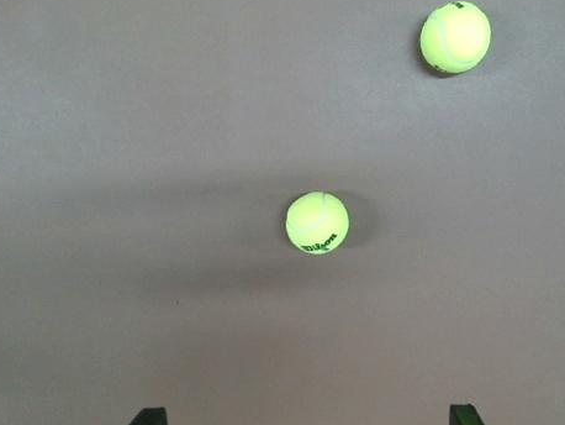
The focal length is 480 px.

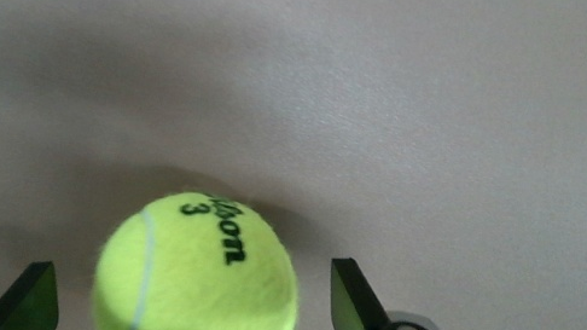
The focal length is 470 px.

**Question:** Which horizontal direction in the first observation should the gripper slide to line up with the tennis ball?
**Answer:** Right

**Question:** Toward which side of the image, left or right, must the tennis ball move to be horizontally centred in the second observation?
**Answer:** Right

